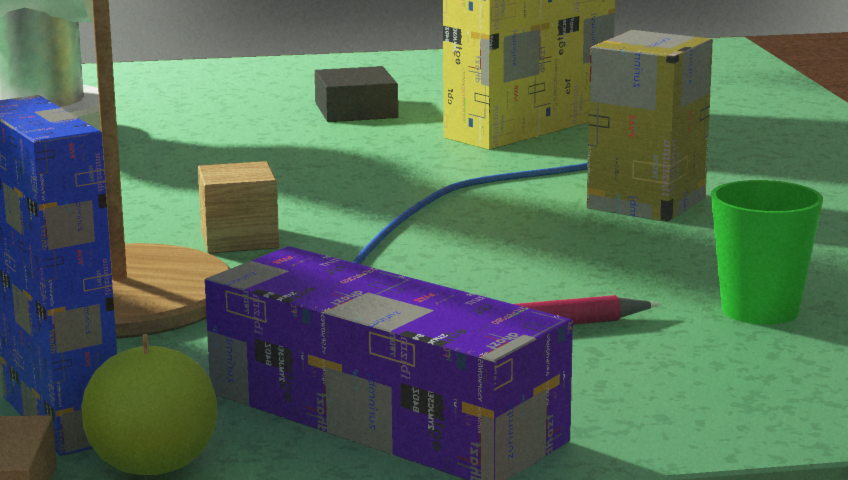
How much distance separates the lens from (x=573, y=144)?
4.952ft

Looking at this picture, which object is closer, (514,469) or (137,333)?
(514,469)

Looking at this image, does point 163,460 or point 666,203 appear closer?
point 163,460

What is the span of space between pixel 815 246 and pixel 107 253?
55.8 centimetres

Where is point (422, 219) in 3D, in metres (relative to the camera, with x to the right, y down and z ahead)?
(-0.001, -0.015, 1.314)

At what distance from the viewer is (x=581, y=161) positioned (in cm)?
145.9

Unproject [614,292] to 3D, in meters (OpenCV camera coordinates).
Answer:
(0.127, 0.035, 1.161)

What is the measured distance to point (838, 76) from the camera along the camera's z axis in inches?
215.02

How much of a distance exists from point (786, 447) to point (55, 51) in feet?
2.637

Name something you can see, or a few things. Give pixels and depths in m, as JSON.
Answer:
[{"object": "block", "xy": [238, 207], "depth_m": 1.235}]

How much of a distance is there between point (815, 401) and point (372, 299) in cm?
26.1

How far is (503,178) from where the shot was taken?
4.609ft

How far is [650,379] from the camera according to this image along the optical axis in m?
1.022

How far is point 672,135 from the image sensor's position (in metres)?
1.281

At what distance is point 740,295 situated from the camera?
1101 millimetres

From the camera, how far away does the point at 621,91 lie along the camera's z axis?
1291 mm

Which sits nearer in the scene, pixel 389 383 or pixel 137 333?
pixel 389 383

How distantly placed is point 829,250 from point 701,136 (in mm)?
148
